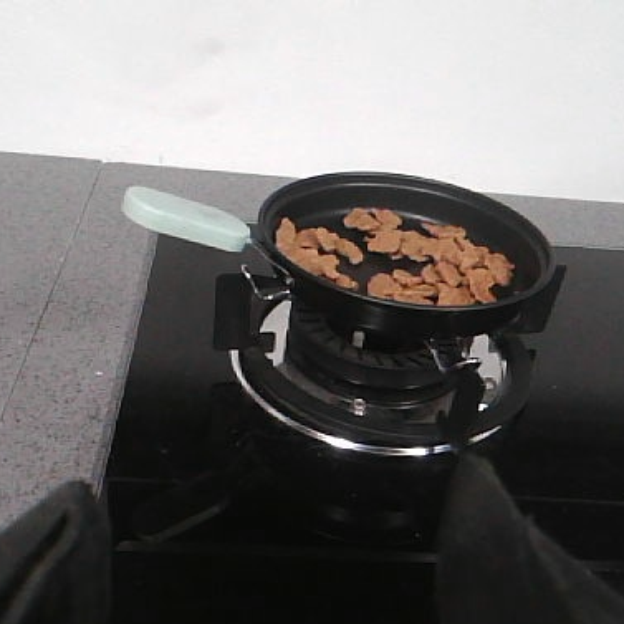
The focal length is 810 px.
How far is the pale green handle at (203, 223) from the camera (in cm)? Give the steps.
Real size ≈ 6.2 cm
Endpoints: (122, 201), (248, 236)
Size in the image = sqrt((248 - 122)^2 + (236 - 201)^2) = 131 px
Depth = focal length * real size / size in the image = 810 * 6.2 / 131 = 38.3 cm
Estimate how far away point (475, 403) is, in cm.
41.0
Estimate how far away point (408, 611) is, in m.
0.353
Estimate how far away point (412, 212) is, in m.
0.510
